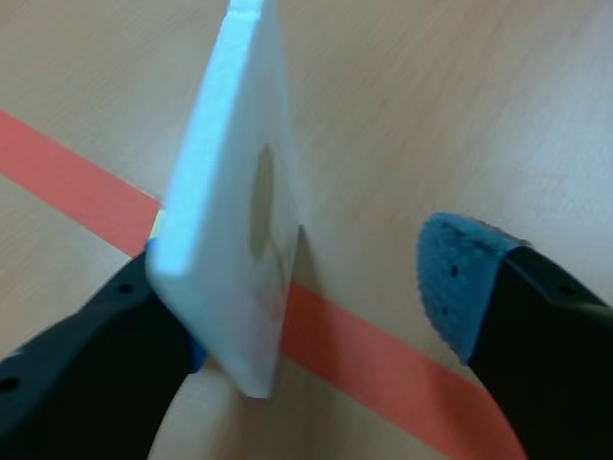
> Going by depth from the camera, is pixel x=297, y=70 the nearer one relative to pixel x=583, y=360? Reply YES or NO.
NO
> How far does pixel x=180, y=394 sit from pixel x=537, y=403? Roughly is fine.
3 inches
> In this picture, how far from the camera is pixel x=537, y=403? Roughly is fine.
4 inches
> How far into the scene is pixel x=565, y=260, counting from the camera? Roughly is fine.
6 inches
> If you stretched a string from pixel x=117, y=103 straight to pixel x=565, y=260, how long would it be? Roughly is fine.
6 inches
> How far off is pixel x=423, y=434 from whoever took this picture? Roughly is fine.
5 inches
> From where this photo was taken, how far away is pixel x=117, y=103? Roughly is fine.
7 inches
